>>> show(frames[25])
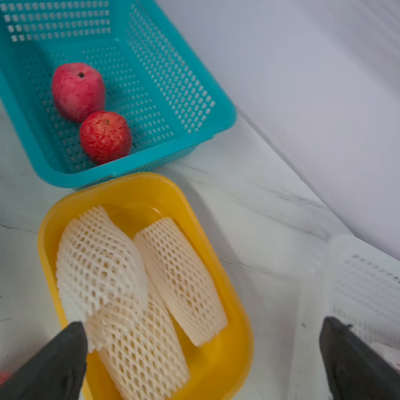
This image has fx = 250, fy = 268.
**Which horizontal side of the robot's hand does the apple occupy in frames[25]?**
left

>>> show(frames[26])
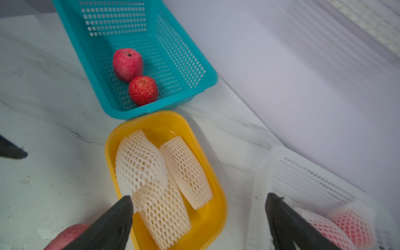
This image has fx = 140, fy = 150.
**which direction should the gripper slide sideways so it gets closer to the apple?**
left

